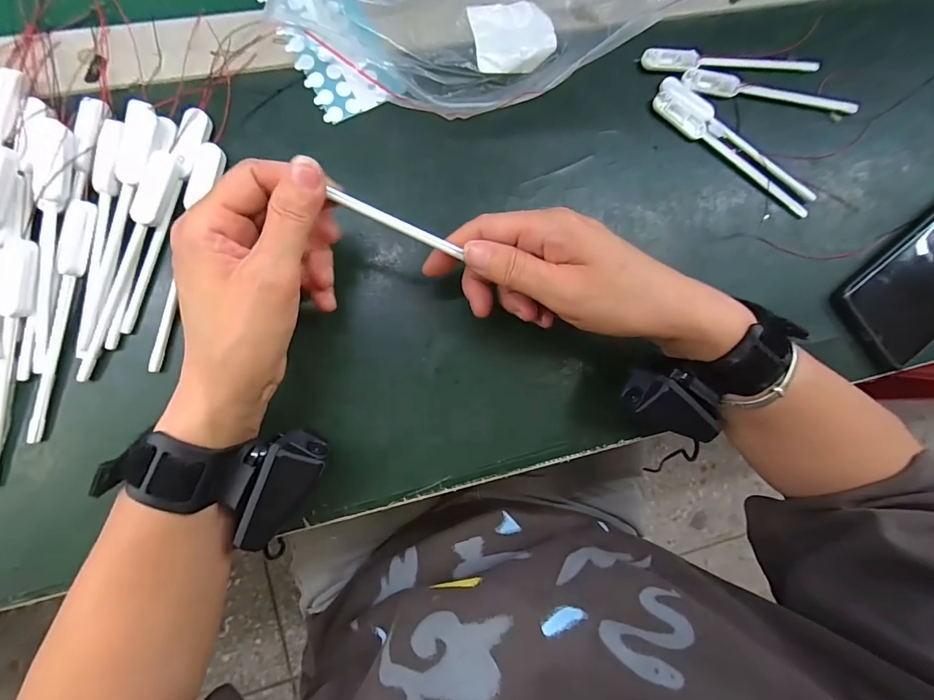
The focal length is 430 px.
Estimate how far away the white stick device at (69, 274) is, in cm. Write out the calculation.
Opposite edges: (84, 200), (29, 443)
Physical size ~ 14.7 cm
Size in pixels = sqrt((84 - 29)**2 + (443 - 200)**2) = 249 px
Distance = focal length * physical size / size in pixels = 430 * 14.7 / 249 = 25.4 cm
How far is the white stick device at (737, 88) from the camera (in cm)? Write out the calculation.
Opposite edges: (682, 76), (856, 112)
Physical size ~ 13.6 cm
Size in pixels = sqrt((856 - 682)**2 + (112 - 76)**2) = 178 px
Distance = focal length * physical size / size in pixels = 430 * 13.6 / 178 = 32.9 cm
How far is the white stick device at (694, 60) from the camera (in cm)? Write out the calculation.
Opposite edges: (640, 58), (818, 69)
Physical size ~ 13.5 cm
Size in pixels = sqrt((818 - 640)**2 + (69 - 58)**2) = 178 px
Distance = focal length * physical size / size in pixels = 430 * 13.5 / 178 = 32.6 cm
